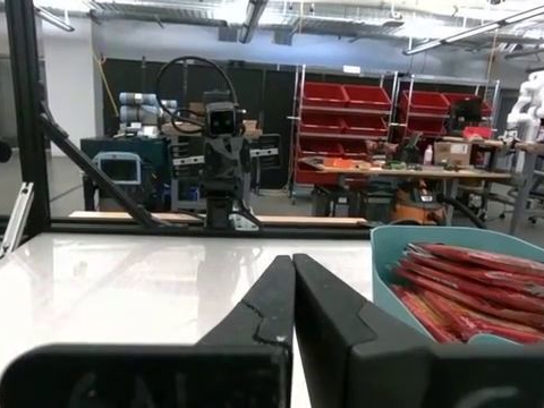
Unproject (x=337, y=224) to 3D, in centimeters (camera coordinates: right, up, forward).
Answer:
(14.8, -4.8, 85.1)

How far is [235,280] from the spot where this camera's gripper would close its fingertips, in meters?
0.475

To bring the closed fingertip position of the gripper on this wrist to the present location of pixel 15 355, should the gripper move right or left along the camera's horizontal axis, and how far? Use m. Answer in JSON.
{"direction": "left", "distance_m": 0.267}

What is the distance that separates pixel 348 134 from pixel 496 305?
171.09 inches

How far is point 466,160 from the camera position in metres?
3.524

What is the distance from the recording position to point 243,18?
4835 millimetres

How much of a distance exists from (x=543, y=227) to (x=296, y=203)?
2524 millimetres

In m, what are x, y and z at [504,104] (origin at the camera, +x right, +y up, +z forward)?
(3.185, 1.360, 5.171)

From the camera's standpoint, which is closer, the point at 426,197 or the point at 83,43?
the point at 426,197

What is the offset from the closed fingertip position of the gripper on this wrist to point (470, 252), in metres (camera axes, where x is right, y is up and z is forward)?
(0.196, -0.030, 0.271)

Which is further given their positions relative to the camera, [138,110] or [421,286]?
[138,110]

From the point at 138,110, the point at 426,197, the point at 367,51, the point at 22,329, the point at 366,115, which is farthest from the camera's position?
the point at 367,51

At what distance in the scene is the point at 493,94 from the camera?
4943mm

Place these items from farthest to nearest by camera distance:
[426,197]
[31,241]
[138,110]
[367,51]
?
[367,51] → [426,197] → [138,110] → [31,241]

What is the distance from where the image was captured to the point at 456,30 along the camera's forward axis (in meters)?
4.996

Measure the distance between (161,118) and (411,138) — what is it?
2411mm

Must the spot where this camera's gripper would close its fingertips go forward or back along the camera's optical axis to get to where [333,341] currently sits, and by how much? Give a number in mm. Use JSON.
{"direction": "back", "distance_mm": 43}

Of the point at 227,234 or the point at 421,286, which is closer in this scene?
the point at 421,286

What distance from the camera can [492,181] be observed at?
331.5 cm

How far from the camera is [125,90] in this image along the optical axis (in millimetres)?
4631

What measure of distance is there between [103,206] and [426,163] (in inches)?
113.10

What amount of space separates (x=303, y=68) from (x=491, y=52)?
9.079ft

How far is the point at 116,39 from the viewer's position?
193.95 inches

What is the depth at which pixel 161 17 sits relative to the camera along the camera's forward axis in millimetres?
4825

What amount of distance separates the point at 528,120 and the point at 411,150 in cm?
91.8

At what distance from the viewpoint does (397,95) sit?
465.6cm

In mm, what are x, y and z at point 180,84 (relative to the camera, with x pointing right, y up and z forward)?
(-1177, 1535, 4656)
